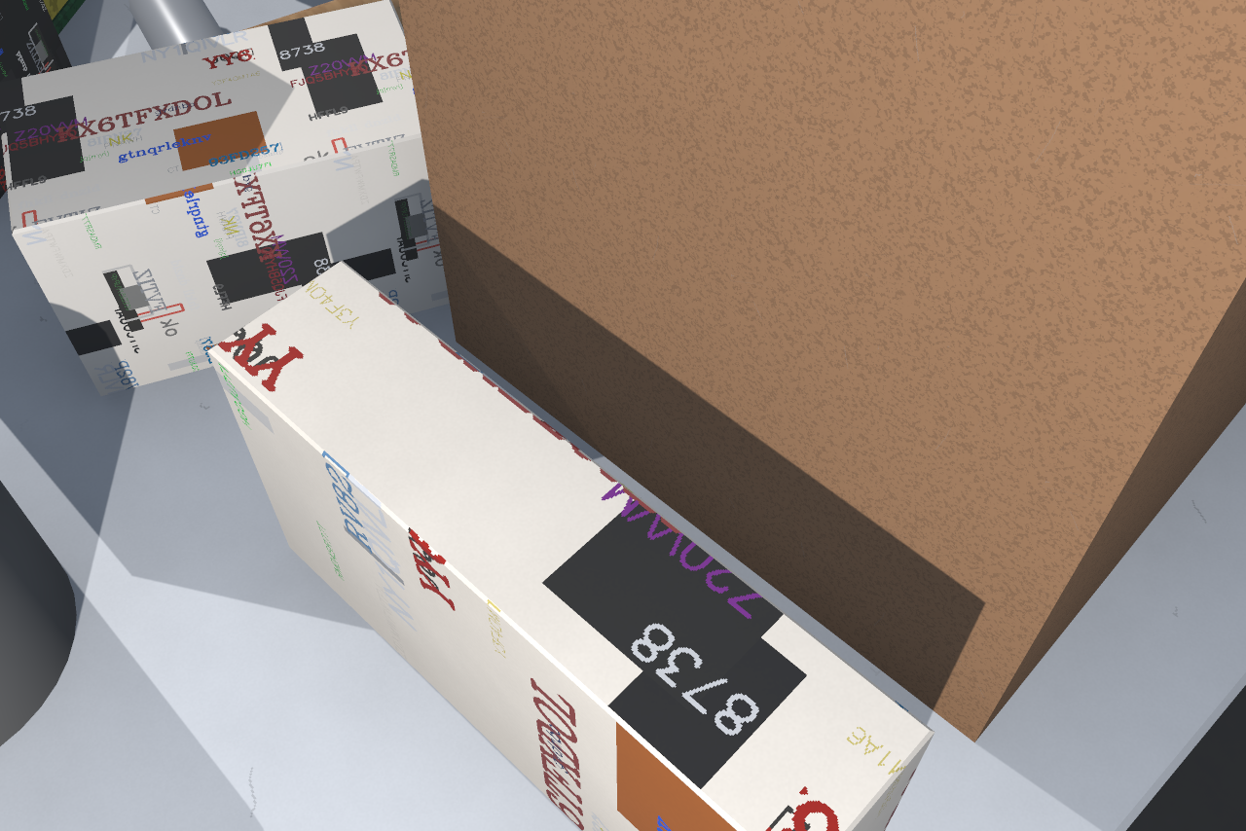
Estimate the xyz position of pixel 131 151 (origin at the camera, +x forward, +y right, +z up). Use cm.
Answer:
(35.7, -13.9, 7.5)

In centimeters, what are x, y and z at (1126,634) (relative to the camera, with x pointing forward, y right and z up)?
(34.7, 13.9, -6.1)

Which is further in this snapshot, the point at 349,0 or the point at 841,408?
the point at 349,0

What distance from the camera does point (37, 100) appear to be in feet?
1.212

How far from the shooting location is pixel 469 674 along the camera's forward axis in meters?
0.300

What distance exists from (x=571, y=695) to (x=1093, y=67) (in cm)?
14.7

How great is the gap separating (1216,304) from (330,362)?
185mm

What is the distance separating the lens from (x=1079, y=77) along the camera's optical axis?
7.27 inches

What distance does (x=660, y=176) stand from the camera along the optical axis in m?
0.274

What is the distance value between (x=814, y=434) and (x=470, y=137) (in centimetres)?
11.6

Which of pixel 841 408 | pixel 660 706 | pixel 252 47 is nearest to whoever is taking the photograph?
pixel 660 706

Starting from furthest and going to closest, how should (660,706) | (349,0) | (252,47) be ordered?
1. (349,0)
2. (252,47)
3. (660,706)

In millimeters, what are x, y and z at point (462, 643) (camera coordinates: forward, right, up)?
(286, -36, -52)

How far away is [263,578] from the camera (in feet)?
1.175

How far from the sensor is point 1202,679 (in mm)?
339

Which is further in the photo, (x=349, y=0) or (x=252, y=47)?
(x=349, y=0)

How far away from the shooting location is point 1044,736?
330 mm

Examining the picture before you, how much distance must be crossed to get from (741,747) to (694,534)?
0.136 m

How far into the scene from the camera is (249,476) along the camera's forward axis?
0.379 metres

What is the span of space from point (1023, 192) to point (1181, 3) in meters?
0.043

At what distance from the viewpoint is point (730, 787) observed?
22.9cm

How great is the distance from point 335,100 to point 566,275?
9.7 cm
